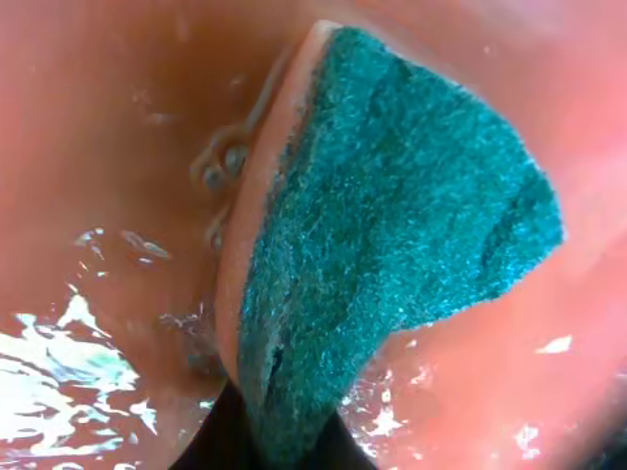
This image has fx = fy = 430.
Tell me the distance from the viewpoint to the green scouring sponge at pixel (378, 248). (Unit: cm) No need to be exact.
7 cm.
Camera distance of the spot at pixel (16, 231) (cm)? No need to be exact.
8 cm.
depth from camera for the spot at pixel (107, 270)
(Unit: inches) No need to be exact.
3 in.
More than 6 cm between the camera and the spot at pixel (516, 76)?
Yep.
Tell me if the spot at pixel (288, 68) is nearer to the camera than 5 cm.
Nope.
